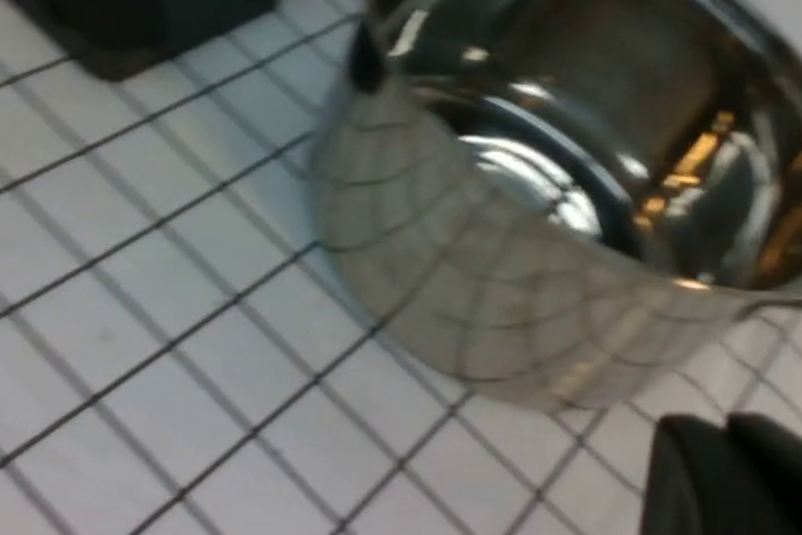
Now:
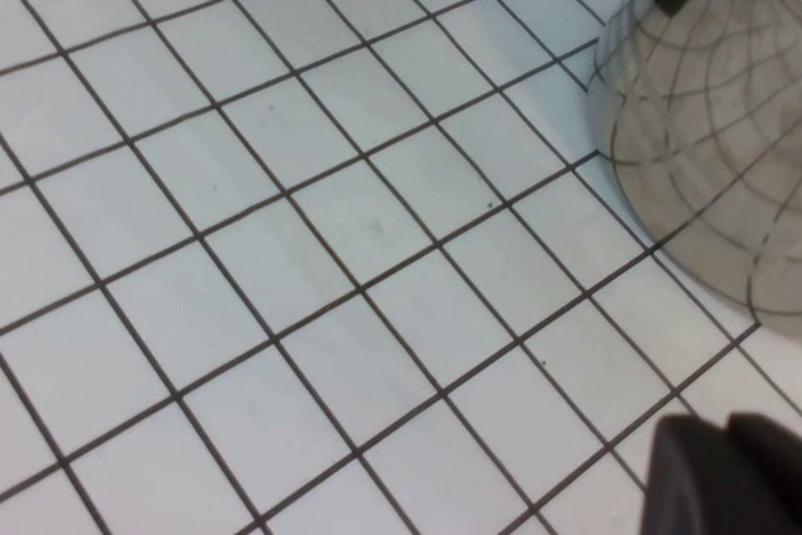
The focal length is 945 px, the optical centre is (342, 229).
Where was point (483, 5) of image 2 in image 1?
[201, 104]
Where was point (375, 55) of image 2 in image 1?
[95, 161]
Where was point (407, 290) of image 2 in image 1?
[141, 395]
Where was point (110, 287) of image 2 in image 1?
out of view
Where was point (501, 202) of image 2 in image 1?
[230, 298]
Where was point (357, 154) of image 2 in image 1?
[80, 264]
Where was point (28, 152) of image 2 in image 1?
out of view
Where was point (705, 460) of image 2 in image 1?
on the gripper
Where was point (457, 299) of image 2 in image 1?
[191, 399]
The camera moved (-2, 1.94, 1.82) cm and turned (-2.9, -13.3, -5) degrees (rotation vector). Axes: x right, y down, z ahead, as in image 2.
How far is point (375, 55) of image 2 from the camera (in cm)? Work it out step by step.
Match in image 1: (95, 161)
Lens distortion: small
With the camera's turn undone = (95, 161) rotated by (2.9, 13.3, 5) degrees = (328, 104)
Disparity in y = 104 − 55 = 49 px
Pixels from centre = 104 − 229 = -125 px
Depth = (focal length × move down − pixels from centre × move ahead) ÷ disparity = (945 × 1.94 − (-125) × 1.82) ÷ 49 = (1833.3 − (-227.5)) ÷ 49 = 2060.8 ÷ 49 = 42.1 cm
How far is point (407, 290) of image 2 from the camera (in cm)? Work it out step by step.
Match in image 1: (141, 395)
Lens distortion: small
With the camera's turn undone = (141, 395) rotated by (2.9, 13.3, 5) degrees = (353, 335)
Disparity in x = 353 − 407 = -54 px
Pixels from centre = 353 − 342 = 11 px
Depth = (focal length × move right − pixels from centre × move ahead) ÷ disparity = (945 × (-2) − 11 × 1.82) ÷ (-54) = (-1890 − 20.02) ÷ (-54) = -1910.02 ÷ (-54) = 35.4 cm
